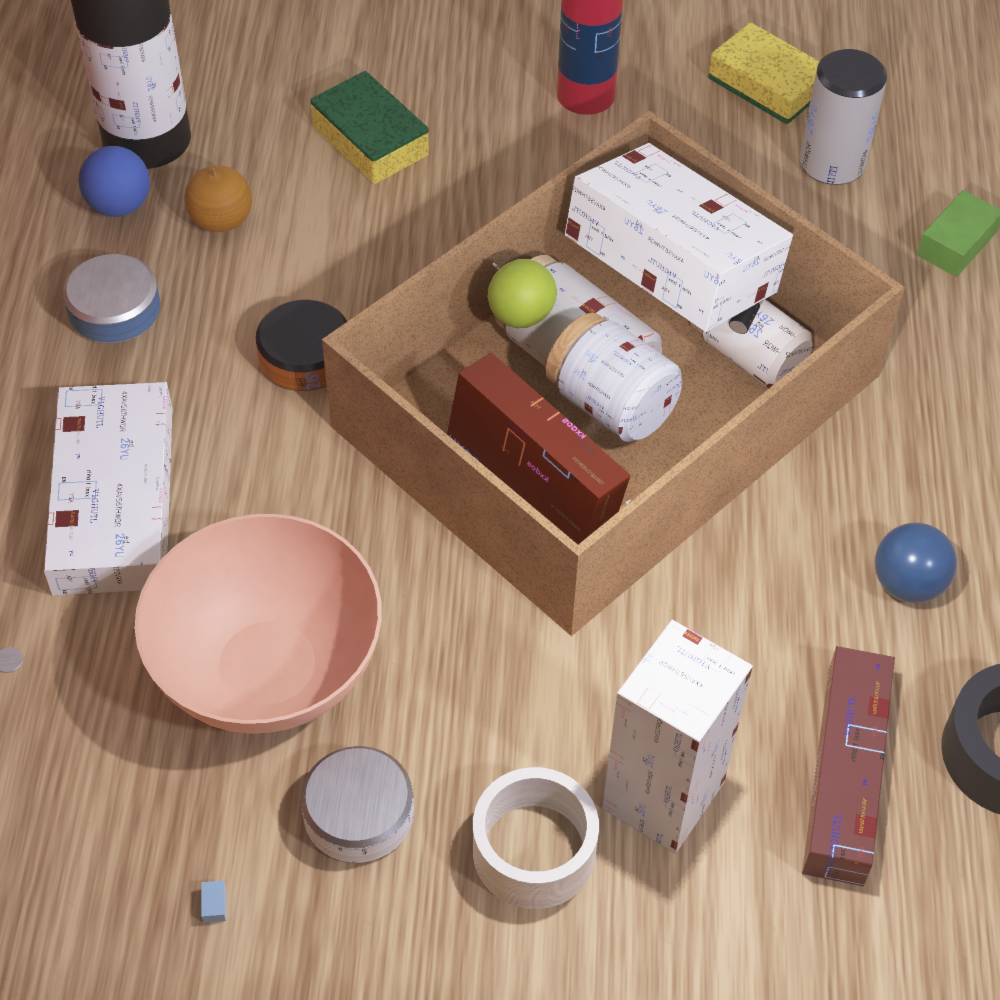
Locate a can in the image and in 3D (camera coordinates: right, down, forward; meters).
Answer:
(296, 343), at (-0.182, -0.140, 1.662)

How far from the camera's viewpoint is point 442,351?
1.699m

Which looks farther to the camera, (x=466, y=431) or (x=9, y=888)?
(x=466, y=431)

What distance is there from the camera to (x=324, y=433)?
1648 millimetres

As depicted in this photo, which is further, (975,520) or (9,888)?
(975,520)

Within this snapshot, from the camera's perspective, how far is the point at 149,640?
1459 millimetres

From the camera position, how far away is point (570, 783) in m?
1.400

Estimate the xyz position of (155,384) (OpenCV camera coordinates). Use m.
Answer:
(-0.301, -0.101, 1.627)

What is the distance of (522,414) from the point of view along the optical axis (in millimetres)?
1523

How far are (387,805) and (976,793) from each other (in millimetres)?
454

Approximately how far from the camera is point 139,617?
4.741 feet

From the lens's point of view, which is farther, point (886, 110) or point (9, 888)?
point (886, 110)

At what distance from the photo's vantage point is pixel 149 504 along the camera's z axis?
155.3 centimetres

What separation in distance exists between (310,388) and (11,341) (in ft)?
0.930

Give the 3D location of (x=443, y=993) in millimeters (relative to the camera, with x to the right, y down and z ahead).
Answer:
(-41, 359, 1354)

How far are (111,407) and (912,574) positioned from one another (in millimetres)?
693

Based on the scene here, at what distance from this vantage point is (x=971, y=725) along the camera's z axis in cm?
143.2

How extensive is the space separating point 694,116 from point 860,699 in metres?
0.701
